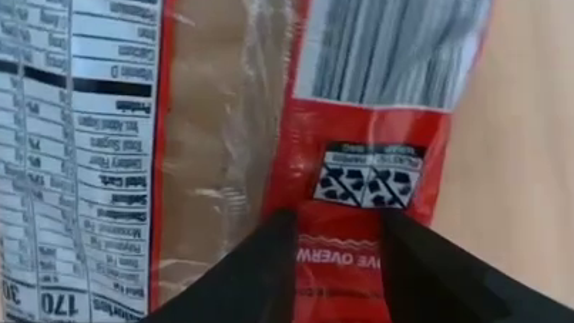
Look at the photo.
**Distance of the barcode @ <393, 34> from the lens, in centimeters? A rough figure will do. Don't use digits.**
Eight centimetres.

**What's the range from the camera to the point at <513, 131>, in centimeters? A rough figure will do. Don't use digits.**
Eleven centimetres.

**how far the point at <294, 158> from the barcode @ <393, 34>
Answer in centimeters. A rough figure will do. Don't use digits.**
Three centimetres.

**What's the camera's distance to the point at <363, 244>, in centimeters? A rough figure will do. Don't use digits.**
Ten centimetres.

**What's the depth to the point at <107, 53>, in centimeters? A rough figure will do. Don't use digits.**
Eight centimetres.

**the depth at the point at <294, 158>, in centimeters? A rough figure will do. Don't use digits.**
Nine centimetres.

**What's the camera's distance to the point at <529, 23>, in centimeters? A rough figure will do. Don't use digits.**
Ten centimetres.

